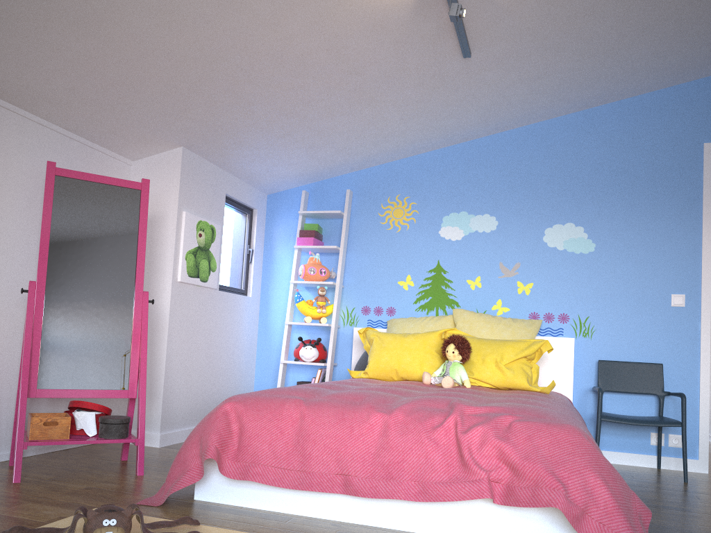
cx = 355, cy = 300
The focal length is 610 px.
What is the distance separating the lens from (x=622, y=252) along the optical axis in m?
4.13

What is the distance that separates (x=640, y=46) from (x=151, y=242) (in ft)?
10.2

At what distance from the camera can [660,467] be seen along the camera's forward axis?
3.92 metres

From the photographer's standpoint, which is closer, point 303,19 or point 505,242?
point 303,19

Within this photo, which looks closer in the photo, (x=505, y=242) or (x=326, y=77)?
(x=326, y=77)

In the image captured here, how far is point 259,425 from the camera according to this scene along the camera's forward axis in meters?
2.47

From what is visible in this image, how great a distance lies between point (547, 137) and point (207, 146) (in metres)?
2.34

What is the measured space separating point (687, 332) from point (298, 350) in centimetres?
260

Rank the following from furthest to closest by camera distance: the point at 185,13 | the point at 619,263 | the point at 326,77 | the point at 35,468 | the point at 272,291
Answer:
the point at 272,291, the point at 619,263, the point at 326,77, the point at 35,468, the point at 185,13

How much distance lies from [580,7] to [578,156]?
1.41 metres

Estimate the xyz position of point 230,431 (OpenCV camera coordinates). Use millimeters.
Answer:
(-506, 532, 2494)

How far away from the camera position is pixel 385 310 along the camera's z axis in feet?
15.0

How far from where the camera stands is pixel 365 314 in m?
4.63

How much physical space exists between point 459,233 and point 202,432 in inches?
103

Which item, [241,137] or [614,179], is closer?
[241,137]

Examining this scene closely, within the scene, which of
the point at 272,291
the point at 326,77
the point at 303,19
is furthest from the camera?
the point at 272,291

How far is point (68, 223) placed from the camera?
3.01 metres

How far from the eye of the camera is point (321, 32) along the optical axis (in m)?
2.86

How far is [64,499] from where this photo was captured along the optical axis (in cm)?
244

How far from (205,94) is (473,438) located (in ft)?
7.35

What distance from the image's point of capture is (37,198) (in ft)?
10.5

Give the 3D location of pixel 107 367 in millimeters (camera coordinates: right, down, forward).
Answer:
(-1220, 330, 3021)

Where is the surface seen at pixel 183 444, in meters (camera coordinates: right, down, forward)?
(-0.71, 0.60, 2.55)
